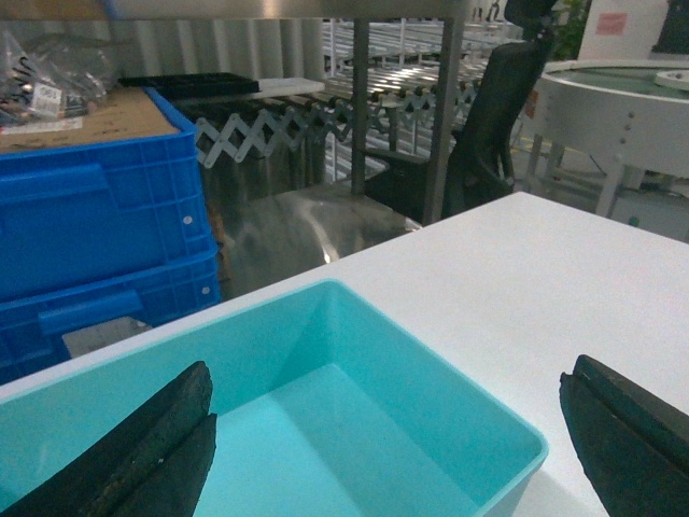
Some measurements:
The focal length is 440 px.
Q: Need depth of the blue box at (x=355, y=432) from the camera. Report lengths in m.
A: 0.383
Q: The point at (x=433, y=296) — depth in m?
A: 0.588
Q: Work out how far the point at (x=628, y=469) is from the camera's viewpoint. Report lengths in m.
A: 0.083
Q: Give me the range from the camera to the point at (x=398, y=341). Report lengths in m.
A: 0.353
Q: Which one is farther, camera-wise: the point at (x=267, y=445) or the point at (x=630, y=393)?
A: point at (x=267, y=445)
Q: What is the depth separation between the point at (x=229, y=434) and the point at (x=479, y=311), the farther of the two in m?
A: 0.178
